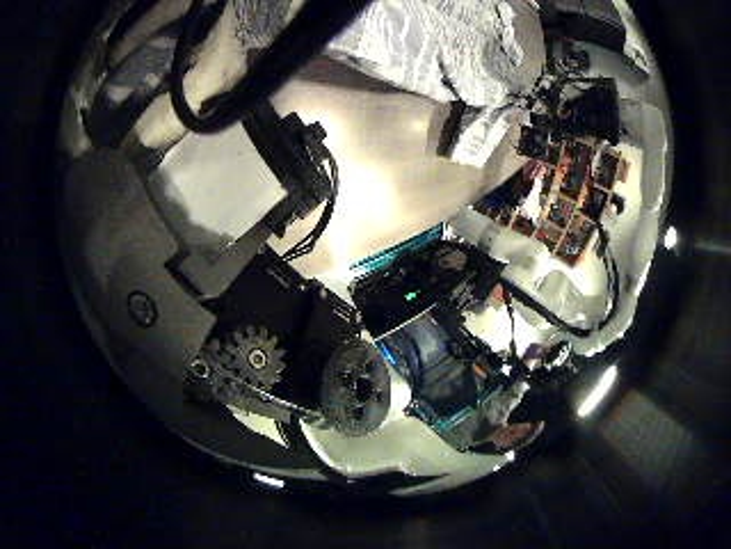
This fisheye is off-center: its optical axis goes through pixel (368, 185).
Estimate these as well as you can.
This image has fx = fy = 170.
point column 355, row 248 depth estimate (millimetres) ... 271
real distance point column 419, row 149 to point column 400, row 170 (millimetres) ... 44
depth diff point column 437, row 218 - point column 419, row 149 (millimetres) ... 89
further back: point column 371, row 85 or point column 400, row 170 ... point column 400, row 170
viewer distance to point column 421, row 188 (millimetres) ... 289
point column 421, row 78 camera depth (millimetres) ... 181
real distance point column 437, row 218 to point column 421, row 78 (millimetres) ... 269
